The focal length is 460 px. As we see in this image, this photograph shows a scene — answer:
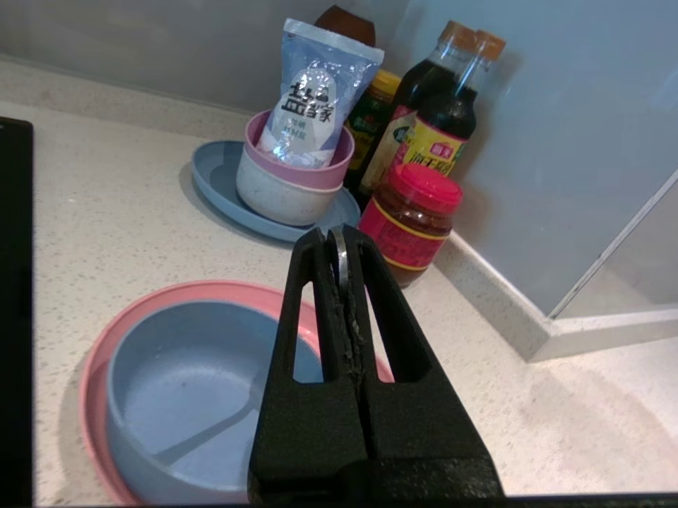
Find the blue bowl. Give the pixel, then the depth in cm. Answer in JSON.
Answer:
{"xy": [183, 395], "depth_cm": 27.0}

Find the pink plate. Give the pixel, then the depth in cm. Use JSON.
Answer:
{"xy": [94, 367], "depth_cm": 24.8}

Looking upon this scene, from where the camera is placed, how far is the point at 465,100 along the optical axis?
0.500 metres

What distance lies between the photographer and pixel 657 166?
412 millimetres

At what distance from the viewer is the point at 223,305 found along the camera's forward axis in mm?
280

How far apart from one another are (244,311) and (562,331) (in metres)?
0.347

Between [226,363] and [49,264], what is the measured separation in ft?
0.516

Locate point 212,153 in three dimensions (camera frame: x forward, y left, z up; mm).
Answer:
(549, 154, 122)

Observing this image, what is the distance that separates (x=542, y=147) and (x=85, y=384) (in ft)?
1.537

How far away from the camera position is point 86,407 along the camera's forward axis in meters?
0.225

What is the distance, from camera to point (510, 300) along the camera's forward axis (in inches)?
19.78

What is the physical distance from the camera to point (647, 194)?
418 mm

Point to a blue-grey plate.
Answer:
[211,177]

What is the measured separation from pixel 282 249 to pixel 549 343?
0.284 metres

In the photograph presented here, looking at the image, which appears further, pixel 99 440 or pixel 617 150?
pixel 617 150

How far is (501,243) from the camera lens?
53.4 cm

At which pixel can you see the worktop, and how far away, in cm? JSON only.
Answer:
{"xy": [133, 212], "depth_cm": 41.7}

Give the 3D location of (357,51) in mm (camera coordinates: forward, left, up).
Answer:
(483, -17, 211)

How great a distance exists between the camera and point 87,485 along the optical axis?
0.707 feet

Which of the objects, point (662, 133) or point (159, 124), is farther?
point (159, 124)

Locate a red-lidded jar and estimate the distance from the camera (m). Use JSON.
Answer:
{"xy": [412, 219], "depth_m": 0.448}
